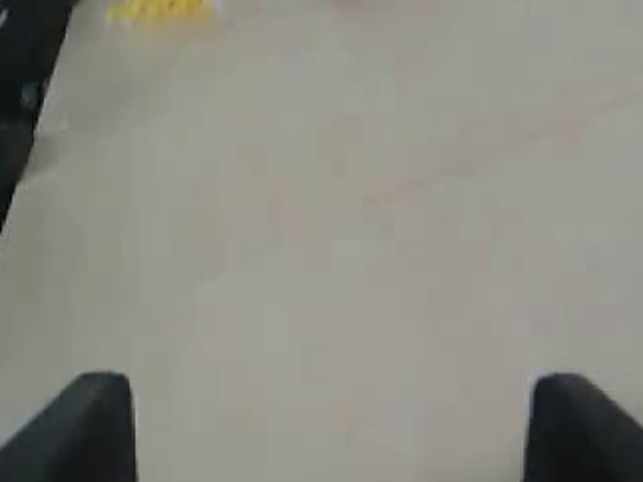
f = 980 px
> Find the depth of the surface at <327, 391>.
approximately 53.6 centimeters
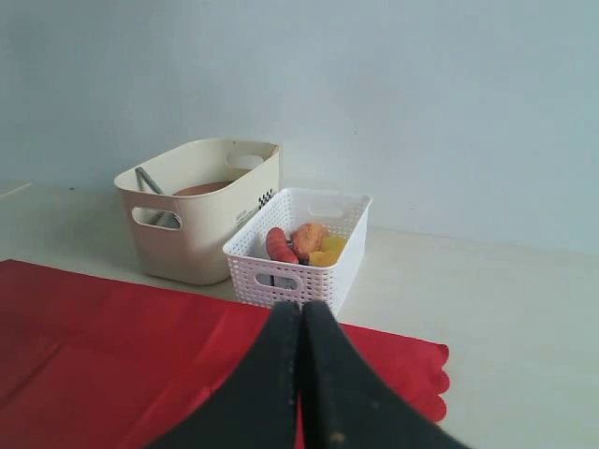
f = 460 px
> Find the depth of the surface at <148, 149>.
approximately 91.7 centimeters
